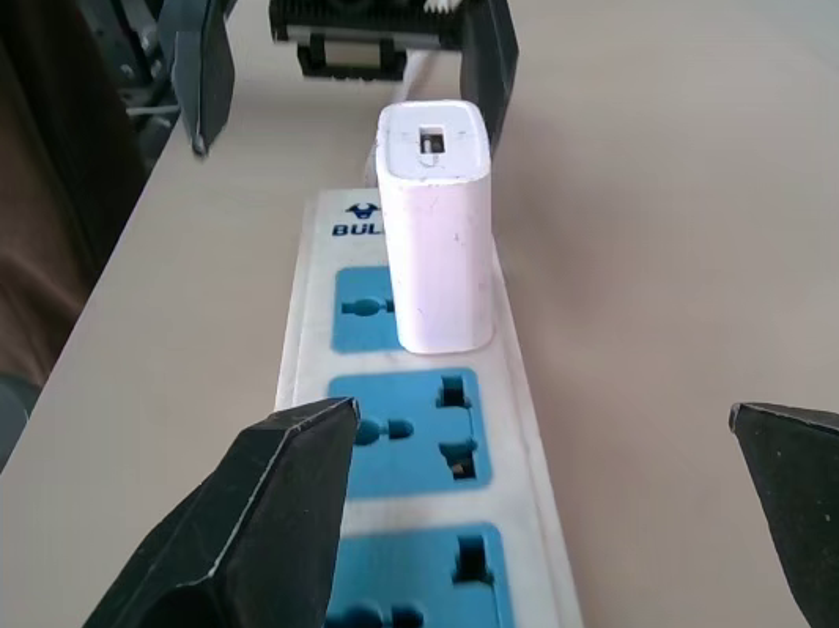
I'm curious how long the charger is.
[A] 5.7 cm
[B] 2.8 cm
[A] 5.7 cm
With the gripper opened to 0.98 cm, will the charger fit between the fingers?
[A] No
[B] Yes
[A] No
The charger is how far from the camera?
[A] 12.4 cm
[B] 6.1 cm
[C] 3.0 cm
[A] 12.4 cm
